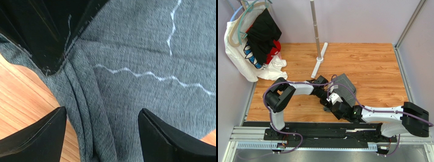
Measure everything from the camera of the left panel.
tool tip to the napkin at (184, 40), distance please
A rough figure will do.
10 cm
